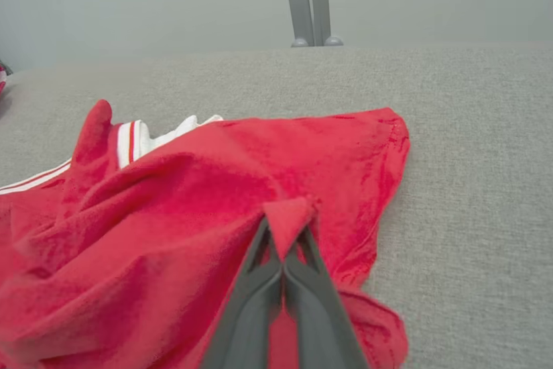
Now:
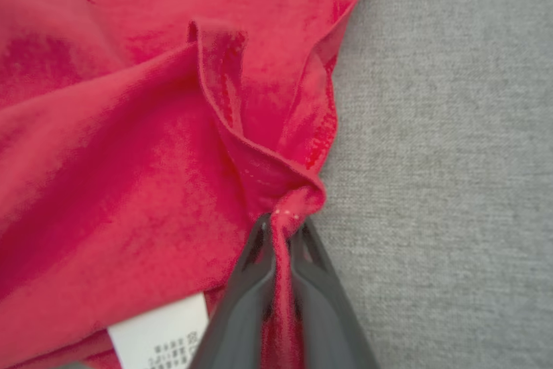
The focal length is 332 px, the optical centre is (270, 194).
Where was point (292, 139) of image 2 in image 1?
[351, 257]
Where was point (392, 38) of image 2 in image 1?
[413, 195]
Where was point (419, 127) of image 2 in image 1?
[424, 257]
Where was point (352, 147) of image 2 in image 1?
[384, 264]
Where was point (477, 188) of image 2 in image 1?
[452, 299]
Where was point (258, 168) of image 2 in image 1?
[335, 274]
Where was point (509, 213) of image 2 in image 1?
[468, 316]
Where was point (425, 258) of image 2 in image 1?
[420, 335]
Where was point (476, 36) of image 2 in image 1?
[464, 202]
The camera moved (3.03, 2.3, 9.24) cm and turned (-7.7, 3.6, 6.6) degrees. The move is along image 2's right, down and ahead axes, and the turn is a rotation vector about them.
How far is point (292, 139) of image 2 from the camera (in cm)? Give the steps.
Match in image 1: (351, 257)
Lens distortion: small
Without the rotation = (351, 257) rotated by (7.7, -3.6, -6.6) degrees = (332, 203)
Parallax in y = 203 - 139 = 64 px
Pixels from centre = 203 - 194 = 9 px
Depth = (focal length * move down - pixels from centre * move ahead) / parallax = (332 * 2.3 - 9 * 9.24) / 64 = (763.6 - 83.16) / 64 = 680.44 / 64 = 10.6 cm
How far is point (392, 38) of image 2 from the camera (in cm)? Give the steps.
Match in image 1: (413, 195)
Lens distortion: small
Without the rotation = (413, 195) rotated by (7.7, -3.6, -6.6) degrees = (387, 136)
Parallax in y = 136 - 38 = 98 px
Pixels from centre = 136 - 194 = -58 px
Depth = (focal length * move down - pixels from centre * move ahead) / parallax = (332 * 2.3 - (-58) * 9.24) / 98 = (763.6 - (-535.92)) / 98 = 1299.52 / 98 = 13.3 cm
